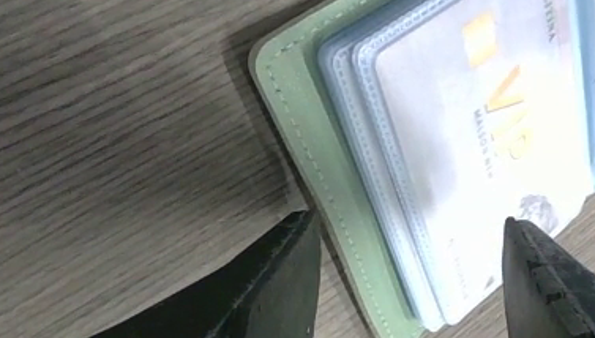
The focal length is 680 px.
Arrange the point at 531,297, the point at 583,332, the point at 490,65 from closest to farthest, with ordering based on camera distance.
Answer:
the point at 583,332
the point at 531,297
the point at 490,65

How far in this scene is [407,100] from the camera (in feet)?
0.460

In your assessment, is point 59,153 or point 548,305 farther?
point 59,153

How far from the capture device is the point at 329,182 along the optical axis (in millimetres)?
151

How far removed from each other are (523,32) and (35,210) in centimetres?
10.5

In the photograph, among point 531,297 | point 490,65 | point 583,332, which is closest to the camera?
point 583,332

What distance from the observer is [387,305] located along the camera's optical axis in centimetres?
17.1

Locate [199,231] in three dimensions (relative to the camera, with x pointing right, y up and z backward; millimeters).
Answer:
(-20, -13, -149)

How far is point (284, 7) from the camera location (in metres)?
0.134

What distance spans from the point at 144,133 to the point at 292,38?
0.107 ft

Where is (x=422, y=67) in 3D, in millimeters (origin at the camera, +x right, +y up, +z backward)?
(26, 21, -138)

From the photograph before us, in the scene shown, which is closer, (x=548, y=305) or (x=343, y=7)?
(x=548, y=305)

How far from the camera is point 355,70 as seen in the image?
0.430 ft

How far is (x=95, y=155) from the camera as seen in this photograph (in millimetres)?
131

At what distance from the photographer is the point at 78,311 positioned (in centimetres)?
14.5

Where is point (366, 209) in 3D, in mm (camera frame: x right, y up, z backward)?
(16, -9, -157)

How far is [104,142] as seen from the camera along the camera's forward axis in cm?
13.1

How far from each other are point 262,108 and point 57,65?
3.9 centimetres

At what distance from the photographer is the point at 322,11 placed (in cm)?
13.4

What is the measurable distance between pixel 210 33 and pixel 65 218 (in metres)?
0.043

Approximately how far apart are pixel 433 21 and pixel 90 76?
0.064 m

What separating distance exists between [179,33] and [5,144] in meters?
0.034
